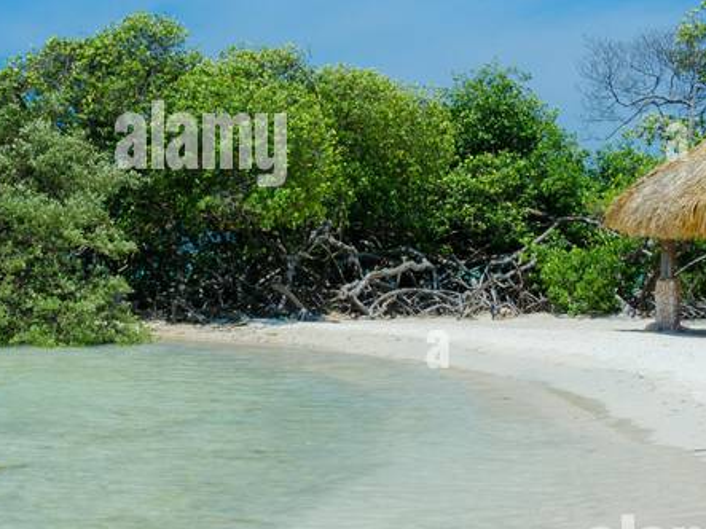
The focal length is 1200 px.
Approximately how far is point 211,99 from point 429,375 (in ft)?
25.0

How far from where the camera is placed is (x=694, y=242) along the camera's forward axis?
75.8 ft

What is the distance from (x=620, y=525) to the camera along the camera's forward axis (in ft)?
24.5

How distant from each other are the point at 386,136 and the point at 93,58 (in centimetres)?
569

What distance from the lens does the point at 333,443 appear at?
10.5m

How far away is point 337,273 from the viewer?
2422 cm

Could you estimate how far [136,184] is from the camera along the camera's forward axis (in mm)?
20893

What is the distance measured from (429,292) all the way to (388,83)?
13.7ft

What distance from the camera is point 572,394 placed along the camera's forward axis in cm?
1332

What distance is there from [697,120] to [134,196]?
11.9 m

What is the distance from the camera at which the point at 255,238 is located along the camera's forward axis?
75.6 feet

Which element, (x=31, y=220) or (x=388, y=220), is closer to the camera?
(x=31, y=220)

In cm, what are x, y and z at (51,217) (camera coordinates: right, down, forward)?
(-478, -74, 1865)

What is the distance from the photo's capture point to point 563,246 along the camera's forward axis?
76.9 ft

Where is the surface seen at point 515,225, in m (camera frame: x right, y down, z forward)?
(3.10, -0.78, 24.06)

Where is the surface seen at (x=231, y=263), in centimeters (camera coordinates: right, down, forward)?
(-239, -2, 2340)

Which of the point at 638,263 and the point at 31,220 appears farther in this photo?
the point at 638,263

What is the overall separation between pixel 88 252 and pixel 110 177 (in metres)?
3.62

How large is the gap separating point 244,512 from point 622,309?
15075 millimetres

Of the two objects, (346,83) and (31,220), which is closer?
(31,220)

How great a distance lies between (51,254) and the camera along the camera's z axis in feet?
63.0
